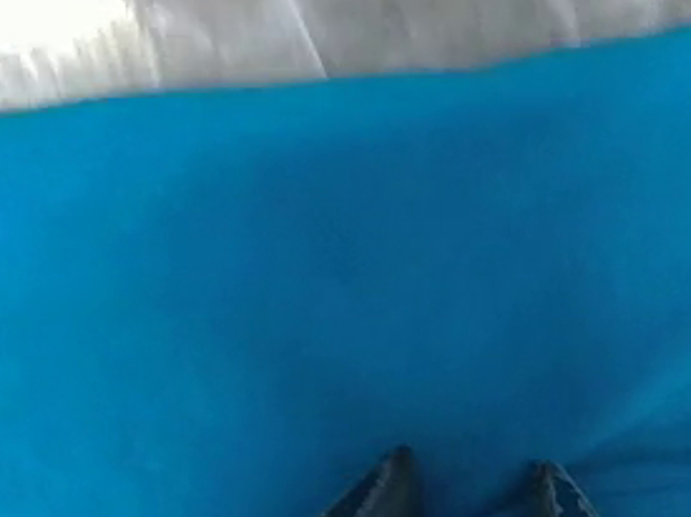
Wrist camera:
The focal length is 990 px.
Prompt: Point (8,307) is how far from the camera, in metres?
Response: 0.136 m

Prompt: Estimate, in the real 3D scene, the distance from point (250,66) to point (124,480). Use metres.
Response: 0.061 m

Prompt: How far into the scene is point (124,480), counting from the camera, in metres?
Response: 0.145 m

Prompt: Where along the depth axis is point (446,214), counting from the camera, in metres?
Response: 0.139 m

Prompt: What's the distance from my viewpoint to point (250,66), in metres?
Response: 0.134 m

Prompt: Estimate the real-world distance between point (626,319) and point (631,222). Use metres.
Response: 0.015 m

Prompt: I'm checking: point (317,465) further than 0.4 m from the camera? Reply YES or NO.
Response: NO

